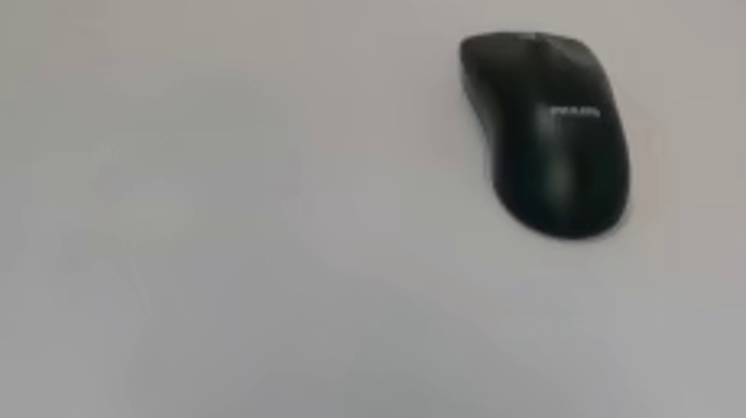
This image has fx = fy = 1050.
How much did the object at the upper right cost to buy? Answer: Can't tell from the photo
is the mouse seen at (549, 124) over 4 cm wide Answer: Yes.
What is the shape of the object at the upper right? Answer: Elongated with a rounded end
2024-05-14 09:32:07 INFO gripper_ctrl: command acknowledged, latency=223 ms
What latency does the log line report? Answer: 223 ms
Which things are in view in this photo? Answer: A black computer mouse, a pale surface
